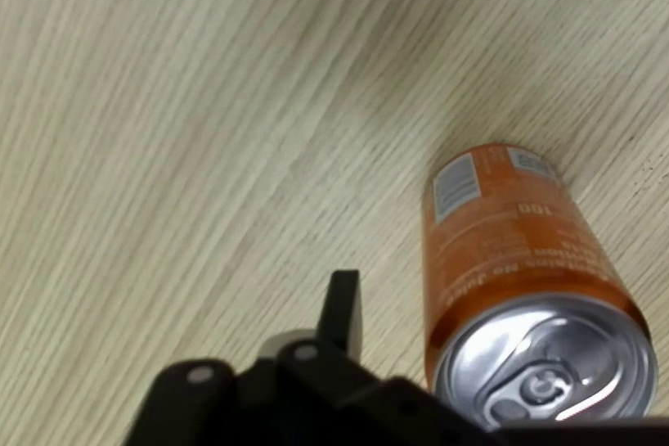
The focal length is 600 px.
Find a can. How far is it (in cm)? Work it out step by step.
Location: (540, 355)
Opposite edges: (424, 292), (617, 275)
Apparent size = sqrt((617 - 424)^2 + (292 - 275)^2) = 194 px
Actual size: about 5.0 cm
Depth = focal length * actual size / apparent size = 600 * 5.0 / 194 = 15.5 cm
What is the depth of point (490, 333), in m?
0.14
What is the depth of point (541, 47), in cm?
21.0
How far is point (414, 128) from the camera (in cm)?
22.3
